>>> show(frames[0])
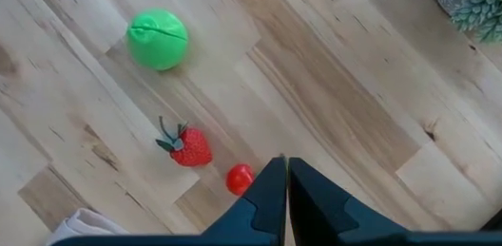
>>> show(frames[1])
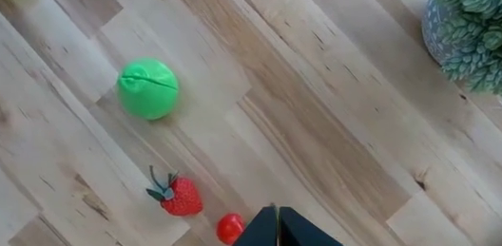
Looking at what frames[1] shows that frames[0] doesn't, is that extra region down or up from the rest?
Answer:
up
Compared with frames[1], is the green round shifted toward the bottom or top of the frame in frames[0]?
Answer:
top
